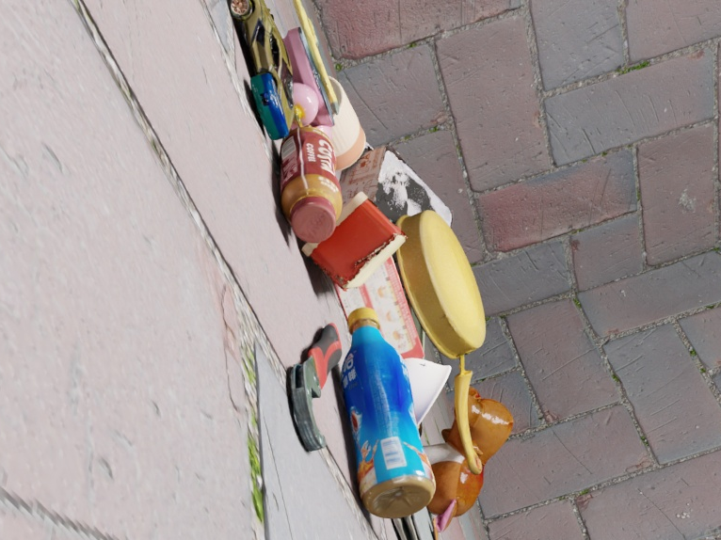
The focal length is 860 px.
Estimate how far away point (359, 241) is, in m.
0.880
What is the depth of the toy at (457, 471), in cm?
125.4
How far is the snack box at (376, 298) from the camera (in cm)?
104.1
